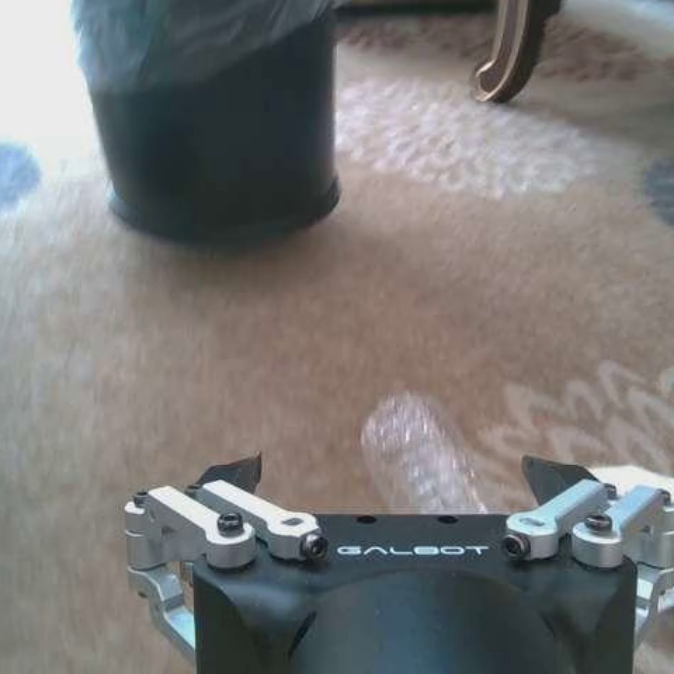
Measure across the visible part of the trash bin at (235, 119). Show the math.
Actual size ≈ 19.7 cm
Endpoints: (97, 123), (333, 117)
Size in the image = √((333 − 97)² + (123 − 117)²) = 236 px
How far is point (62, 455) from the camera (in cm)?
35.2
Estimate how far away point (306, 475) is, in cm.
36.2
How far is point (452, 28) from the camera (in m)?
1.304
